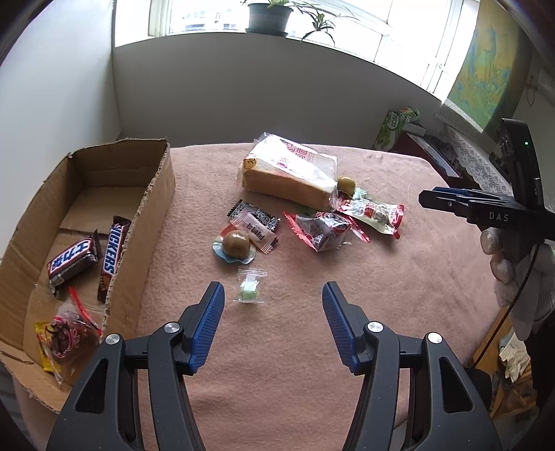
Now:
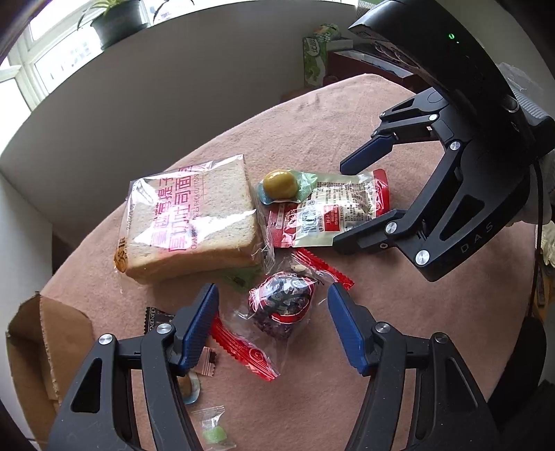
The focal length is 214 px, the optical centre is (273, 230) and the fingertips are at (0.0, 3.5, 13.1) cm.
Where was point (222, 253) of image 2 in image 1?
[314, 190]
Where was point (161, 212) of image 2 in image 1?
[286, 156]
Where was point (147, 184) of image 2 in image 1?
[279, 140]
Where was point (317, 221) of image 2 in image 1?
[361, 209]
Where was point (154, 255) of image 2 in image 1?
[273, 172]
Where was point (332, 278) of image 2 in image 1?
[358, 235]
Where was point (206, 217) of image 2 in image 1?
[311, 172]
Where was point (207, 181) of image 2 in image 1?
[315, 158]
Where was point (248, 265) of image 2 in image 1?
[317, 207]
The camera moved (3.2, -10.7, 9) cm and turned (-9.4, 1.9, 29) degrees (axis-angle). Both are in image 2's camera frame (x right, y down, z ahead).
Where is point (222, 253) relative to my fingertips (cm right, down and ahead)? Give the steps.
Match in image 1: (314, 190)
Lens distortion: small
With the camera's turn undone = (314, 190) rotated by (9.4, -1.9, -29) degrees = (274, 140)
Disparity in y = 140 - 253 = -113 px
Pixels from centre = 140 - 230 = -90 px
Depth = (focal length * move down - pixels from centre * move ahead) / disparity = (214 * (-10.7) - (-90) * 9) / (-113) = (-2289.8 - (-810)) / (-113) = -1479.8 / (-113) = 13.1 cm
Right of the camera = (x - centre x) * depth / focal length = (222 - 273) * 13.1 / 214 = -3.1 cm
Down from the camera = (y - centre y) * depth / focal length = (253 - 230) * 13.1 / 214 = 1.4 cm
Offset = (right, down, depth) - fingertips = (-3.1, 1.4, 13.1) - (0.0, 3.5, 13.1) = (-3.1, -2.1, 0.0) cm
If I closed now, would that point be between the fingertips? no
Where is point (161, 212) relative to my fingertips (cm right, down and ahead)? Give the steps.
Match in image 1: (286, 156)
Lens distortion: large, but it mostly cancels out here
With the camera's turn undone = (286, 156) rotated by (9.4, -1.9, -29) degrees = (230, 120)
Disparity in y = 120 - 212 = -92 px
Pixels from centre = 120 - 230 = -110 px
Depth = (focal length * move down - pixels from centre * move ahead) / disparity = (214 * (-10.7) - (-110) * 9) / (-92) = (-2289.8 - (-990)) / (-92) = -1299.8 / (-92) = 14.1 cm
Right of the camera: about -8.2 cm
Down from the camera: about -1.3 cm
Offset = (right, down, depth) - fingertips = (-8.2, -1.3, 14.1) - (0.0, 3.5, 13.1) = (-8.2, -4.8, 1.0) cm
If I closed now, would that point be between the fingertips? no
